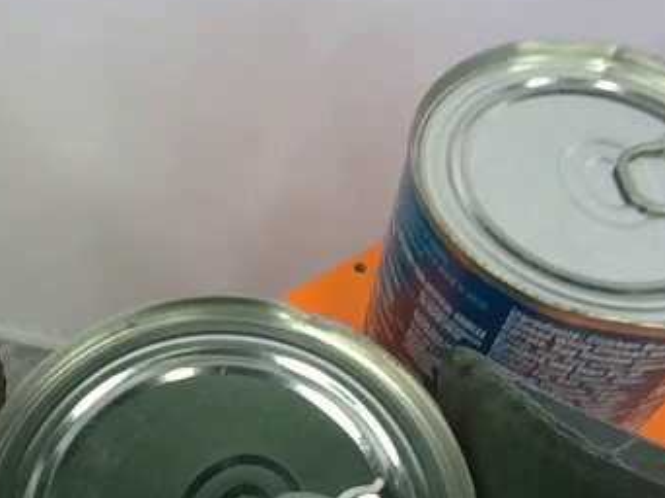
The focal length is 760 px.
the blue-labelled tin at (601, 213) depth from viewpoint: 0.164 metres.
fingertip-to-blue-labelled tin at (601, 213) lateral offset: 0.083 metres right.
